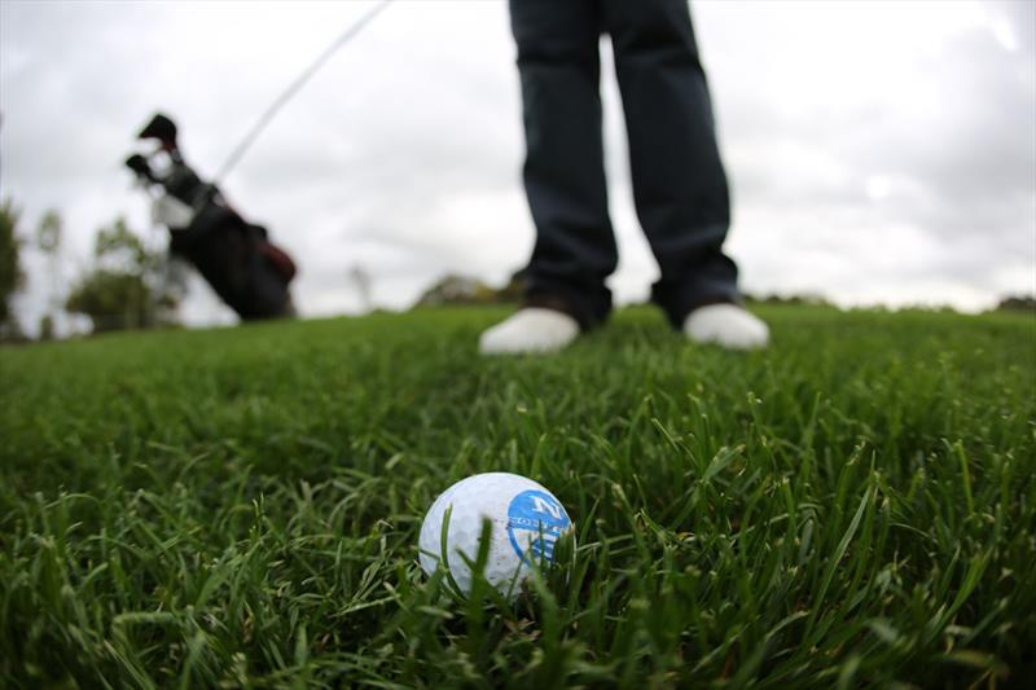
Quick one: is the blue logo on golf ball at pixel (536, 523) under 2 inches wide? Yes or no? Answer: Yes.
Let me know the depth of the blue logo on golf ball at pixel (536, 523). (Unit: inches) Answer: Around 8.6 inches.
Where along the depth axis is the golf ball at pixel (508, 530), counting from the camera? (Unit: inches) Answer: Around 8.5 inches.
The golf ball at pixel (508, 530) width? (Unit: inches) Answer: Around 1.7 inches.
